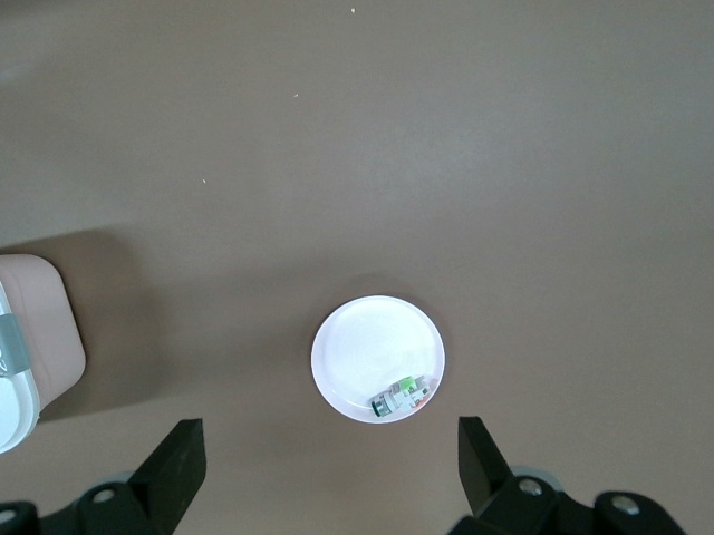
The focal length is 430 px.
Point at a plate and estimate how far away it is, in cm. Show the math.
Pixel: (377, 340)
Opposite edges: (311, 359), (444, 359)
Span in the image = 444 − 311 = 133 px
Actual span ≈ 18.5 cm
Distance from the camera = focal length × actual span ÷ span in the image = 430 × 18.5 ÷ 133 = 59.8 cm
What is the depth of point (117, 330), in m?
0.612
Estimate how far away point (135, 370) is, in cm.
62.1
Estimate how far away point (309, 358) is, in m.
0.617
